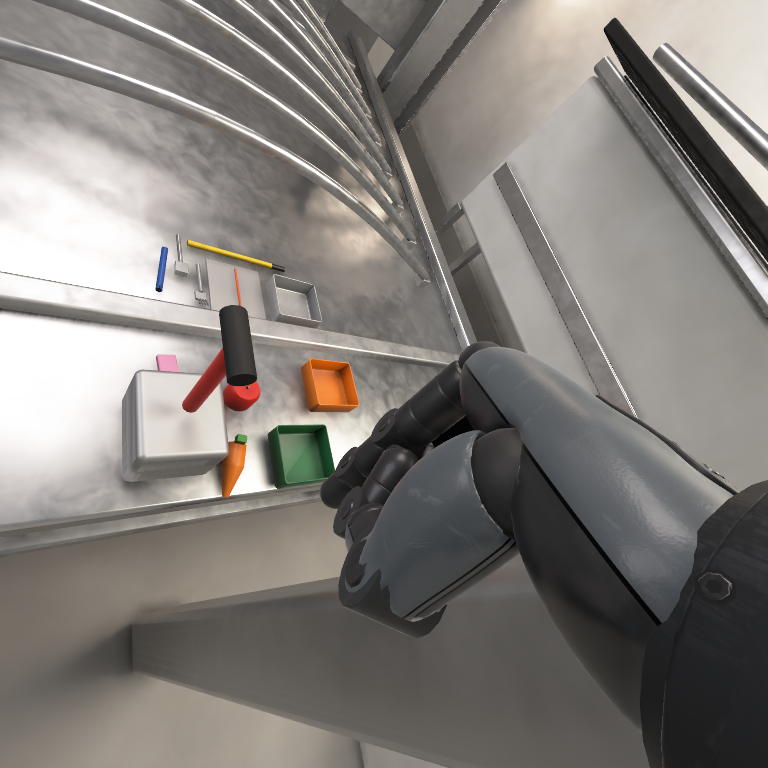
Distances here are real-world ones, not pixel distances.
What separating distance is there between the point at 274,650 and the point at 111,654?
92.0 cm

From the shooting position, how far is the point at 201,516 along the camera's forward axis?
113.2 cm

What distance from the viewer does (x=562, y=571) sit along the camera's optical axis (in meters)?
0.061

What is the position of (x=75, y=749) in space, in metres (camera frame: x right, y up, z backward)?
(-0.762, -0.903, -0.950)

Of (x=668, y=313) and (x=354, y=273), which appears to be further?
(x=668, y=313)

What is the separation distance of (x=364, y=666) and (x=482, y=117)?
151.44 inches

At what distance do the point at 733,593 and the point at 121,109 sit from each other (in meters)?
1.410

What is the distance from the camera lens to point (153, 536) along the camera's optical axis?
1.238 m

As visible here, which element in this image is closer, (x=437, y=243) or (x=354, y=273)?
(x=354, y=273)

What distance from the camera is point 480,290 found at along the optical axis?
9.968 feet

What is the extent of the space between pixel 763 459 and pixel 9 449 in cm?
202.5

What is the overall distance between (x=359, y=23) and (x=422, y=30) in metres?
0.918

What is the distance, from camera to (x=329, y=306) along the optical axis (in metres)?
1.193

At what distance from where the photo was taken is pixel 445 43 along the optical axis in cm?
219.5

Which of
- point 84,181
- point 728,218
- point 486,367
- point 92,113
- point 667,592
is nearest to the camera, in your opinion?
point 667,592

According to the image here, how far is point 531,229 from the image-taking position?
6.513 feet

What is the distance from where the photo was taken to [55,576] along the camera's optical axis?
1057mm

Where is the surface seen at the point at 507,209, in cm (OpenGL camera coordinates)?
(68.0, 96.1, -211.8)

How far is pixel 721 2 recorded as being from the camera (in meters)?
2.079

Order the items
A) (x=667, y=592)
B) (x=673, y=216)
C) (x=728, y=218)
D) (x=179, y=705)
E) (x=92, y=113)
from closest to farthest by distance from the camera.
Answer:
(x=667, y=592) → (x=92, y=113) → (x=179, y=705) → (x=728, y=218) → (x=673, y=216)

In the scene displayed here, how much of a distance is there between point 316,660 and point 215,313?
725 mm

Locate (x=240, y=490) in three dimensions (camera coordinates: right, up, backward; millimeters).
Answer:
(-290, -215, -778)

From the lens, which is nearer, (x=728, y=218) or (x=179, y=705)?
(x=179, y=705)
